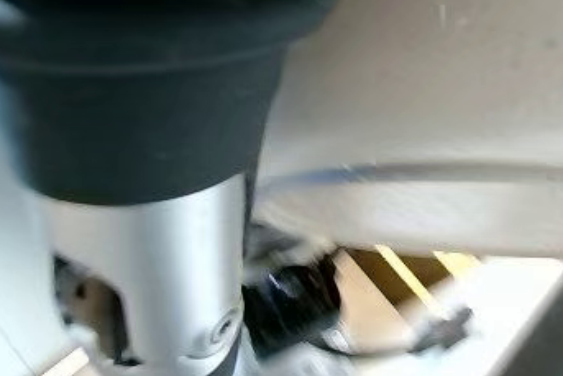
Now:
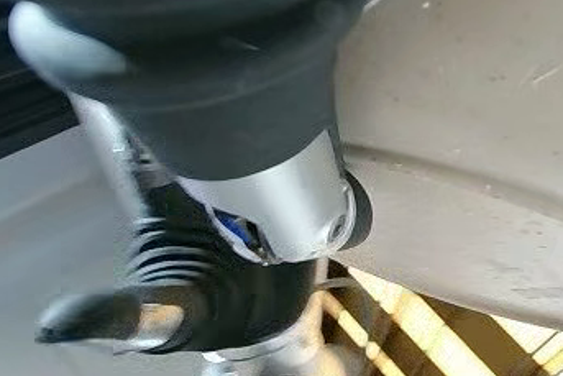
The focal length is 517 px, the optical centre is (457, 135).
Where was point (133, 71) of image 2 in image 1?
on the gripper
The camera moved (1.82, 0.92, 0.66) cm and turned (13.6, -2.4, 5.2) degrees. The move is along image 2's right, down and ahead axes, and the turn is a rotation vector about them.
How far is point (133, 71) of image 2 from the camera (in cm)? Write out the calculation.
In image 1: it moves with the camera, so can't triangulate
Depth: about 7.4 cm
